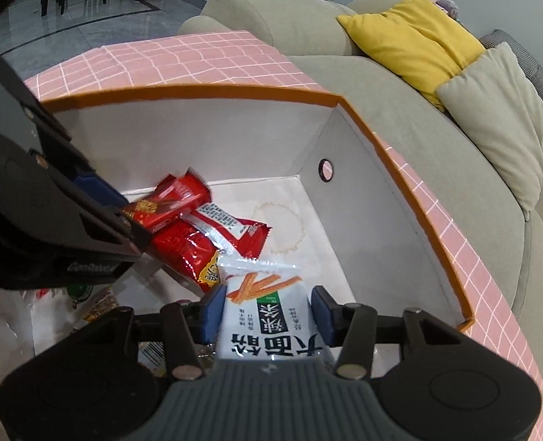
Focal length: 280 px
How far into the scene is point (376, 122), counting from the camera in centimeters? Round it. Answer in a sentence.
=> The distance from the camera to point (376, 122) comes out to 46 cm.
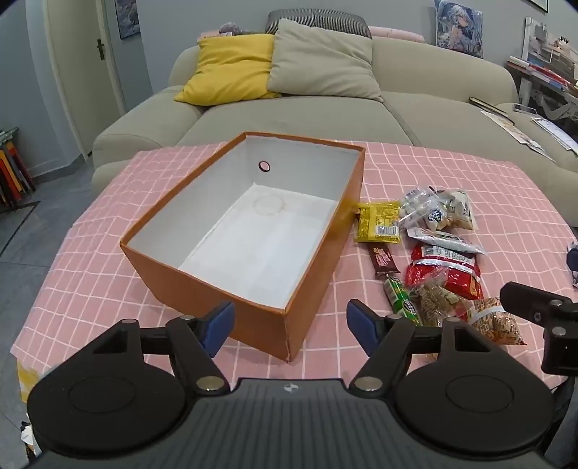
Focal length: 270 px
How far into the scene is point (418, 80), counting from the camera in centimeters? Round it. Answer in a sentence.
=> The distance from the camera to point (418, 80) comes out to 102 cm.
